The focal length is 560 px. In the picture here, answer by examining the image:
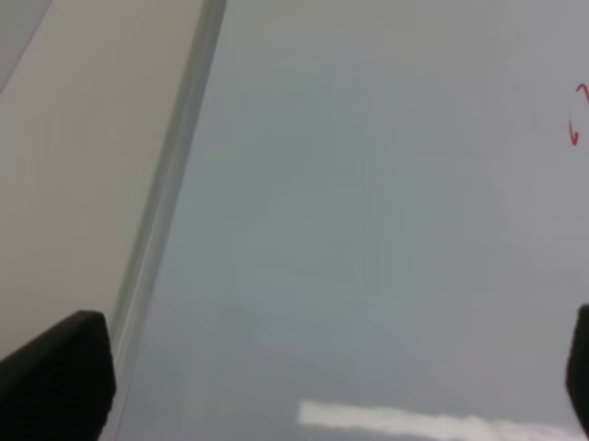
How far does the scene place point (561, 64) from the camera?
49.1cm

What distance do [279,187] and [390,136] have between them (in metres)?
0.104

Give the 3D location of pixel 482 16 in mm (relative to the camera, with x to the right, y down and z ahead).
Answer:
(177, -189, 529)

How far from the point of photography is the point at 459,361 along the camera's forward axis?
370 mm

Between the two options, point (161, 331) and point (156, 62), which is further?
point (156, 62)

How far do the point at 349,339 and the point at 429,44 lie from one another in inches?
11.34

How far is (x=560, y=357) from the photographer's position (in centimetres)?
36.8

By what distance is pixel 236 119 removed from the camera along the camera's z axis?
48.6 cm

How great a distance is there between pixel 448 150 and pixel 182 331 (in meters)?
0.253

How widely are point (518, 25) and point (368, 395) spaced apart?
1.211 ft

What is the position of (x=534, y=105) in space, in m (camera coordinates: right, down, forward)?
(0.200, -0.094, 0.470)

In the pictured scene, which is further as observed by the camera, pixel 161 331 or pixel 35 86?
pixel 35 86

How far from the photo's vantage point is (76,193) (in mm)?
465

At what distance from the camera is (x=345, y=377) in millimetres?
366

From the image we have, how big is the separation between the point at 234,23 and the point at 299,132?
15.0 centimetres

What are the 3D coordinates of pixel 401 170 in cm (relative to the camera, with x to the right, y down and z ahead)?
(8.7, -3.8, 44.9)

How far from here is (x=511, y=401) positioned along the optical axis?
353 mm

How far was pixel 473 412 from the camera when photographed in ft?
1.147

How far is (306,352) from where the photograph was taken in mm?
377

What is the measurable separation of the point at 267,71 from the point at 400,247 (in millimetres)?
209

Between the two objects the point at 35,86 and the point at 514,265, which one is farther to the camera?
the point at 35,86
